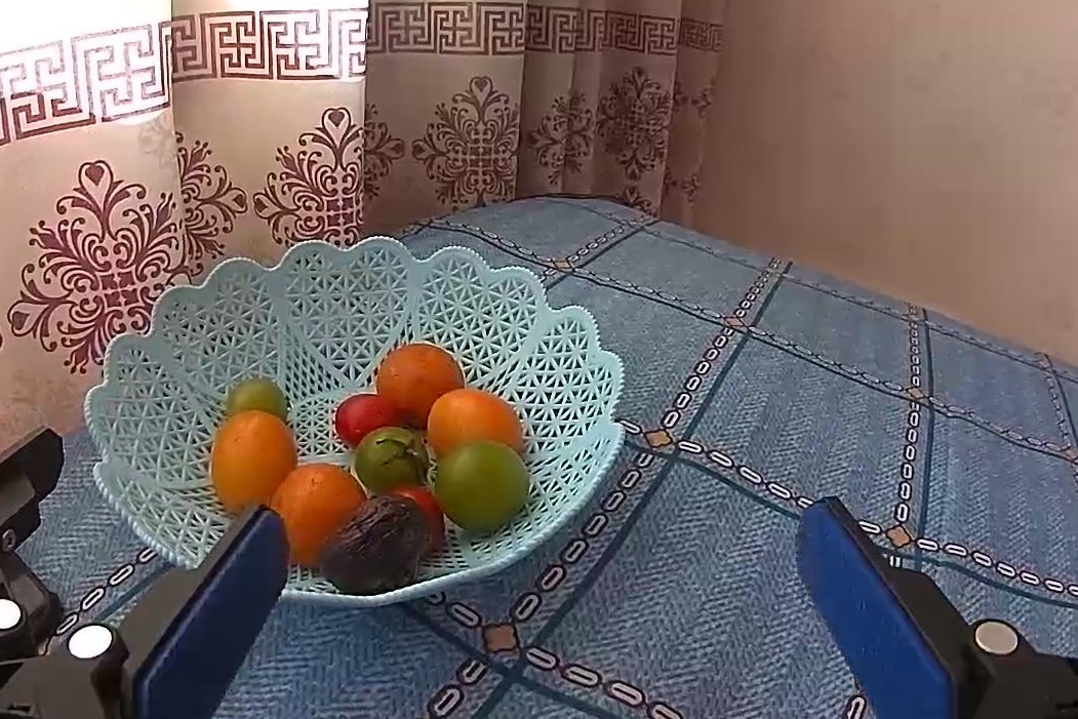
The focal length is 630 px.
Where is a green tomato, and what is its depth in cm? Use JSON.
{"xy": [481, 484], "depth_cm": 21.6}
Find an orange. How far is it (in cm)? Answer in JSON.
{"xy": [252, 452], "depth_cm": 21.9}
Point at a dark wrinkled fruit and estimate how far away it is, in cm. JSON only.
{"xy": [378, 549], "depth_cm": 17.5}
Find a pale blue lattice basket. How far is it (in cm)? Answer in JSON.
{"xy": [310, 322], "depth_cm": 31.1}
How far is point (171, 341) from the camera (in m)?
0.25
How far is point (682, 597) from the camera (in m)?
0.21
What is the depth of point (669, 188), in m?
1.12
